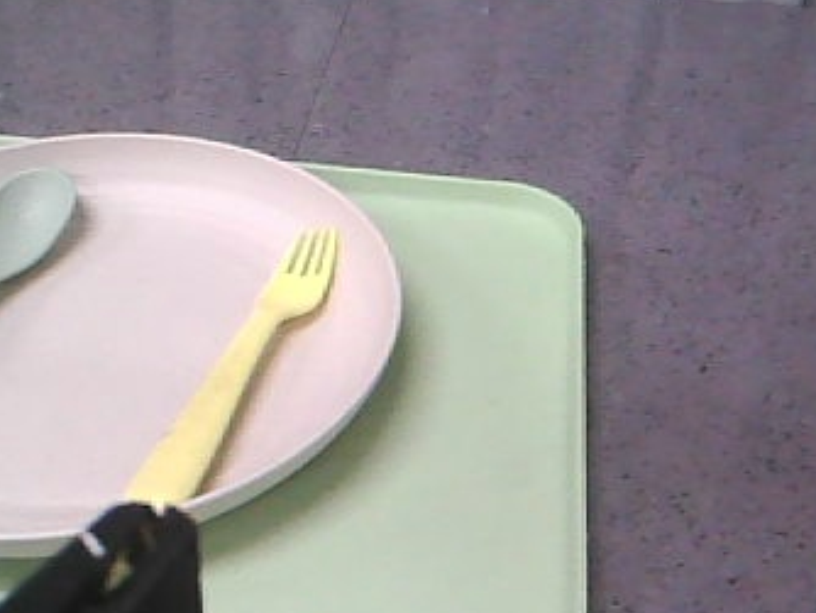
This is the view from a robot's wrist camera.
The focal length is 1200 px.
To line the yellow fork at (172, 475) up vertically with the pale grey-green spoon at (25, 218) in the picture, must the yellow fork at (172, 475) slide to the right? no
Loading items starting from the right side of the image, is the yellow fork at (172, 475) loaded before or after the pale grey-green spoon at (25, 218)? before
